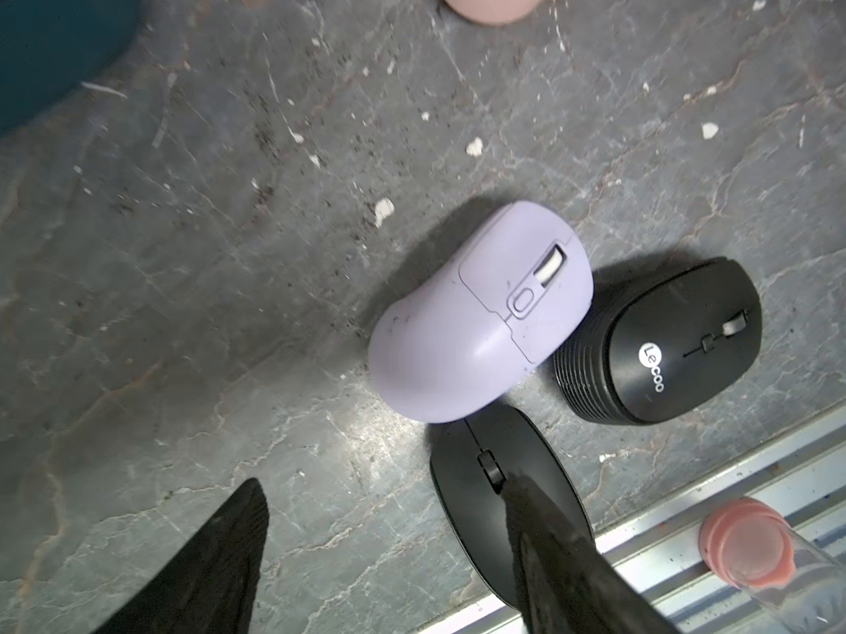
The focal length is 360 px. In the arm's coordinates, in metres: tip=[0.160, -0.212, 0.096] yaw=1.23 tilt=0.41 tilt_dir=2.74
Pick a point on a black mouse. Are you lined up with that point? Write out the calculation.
Black mouse: pixel (664, 342)
Where the gripper would land: (382, 399)
Offset right in the image ≈ 0.118 m
Offset up in the image ≈ 0.031 m
Image right, in the arm's axes = (cos(yaw), sin(yaw)) = (cos(1.23), sin(1.23)) = (0.334, 0.942)
Image up, in the arm's axes = (-sin(yaw), cos(yaw)) = (-0.942, 0.334)
Move = offset right × image right + offset up × image up = 0.118 × (0.334, 0.942) + 0.031 × (-0.942, 0.334) = (0.010, 0.122) m
Target = tip + move = (0.160, -0.212) + (0.010, 0.122) = (0.170, -0.090) m
Distance to move = √(0.010² + 0.122²) = 0.122 m
Lined up (within 0.02 m)? 0.122 ≥ 0.02, so no
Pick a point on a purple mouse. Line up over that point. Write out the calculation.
Purple mouse: pixel (488, 318)
Where the gripper would land: (382, 399)
Offset right in the image ≈ 0.041 m
Offset up in the image ≈ 0.042 m
Image right, in the arm's axes = (cos(yaw), sin(yaw)) = (cos(1.23), sin(1.23)) = (0.334, 0.942)
Image up, in the arm's axes = (-sin(yaw), cos(yaw)) = (-0.942, 0.334)
Move = offset right × image right + offset up × image up = 0.041 × (0.334, 0.942) + 0.042 × (-0.942, 0.334) = (-0.026, 0.053) m
Target = tip + move = (0.160, -0.212) + (-0.026, 0.053) = (0.134, -0.159) m
Distance to move = √((-0.026)² + 0.053²) = 0.059 m
Lined up before moving (within 0.02 m)? 0.059 ≥ 0.02, so no
